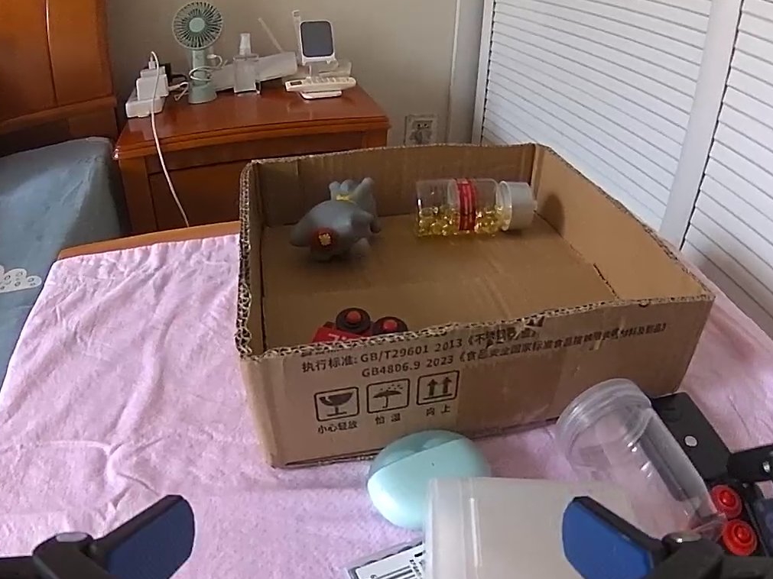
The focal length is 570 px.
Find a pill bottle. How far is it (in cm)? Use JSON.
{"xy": [451, 206], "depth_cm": 41.1}
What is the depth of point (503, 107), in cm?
119.1
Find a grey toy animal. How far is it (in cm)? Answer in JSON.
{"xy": [336, 224], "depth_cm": 37.4}
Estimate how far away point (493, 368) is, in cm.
26.8
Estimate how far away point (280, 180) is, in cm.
42.9
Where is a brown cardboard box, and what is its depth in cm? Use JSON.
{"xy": [493, 341], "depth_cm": 25.7}
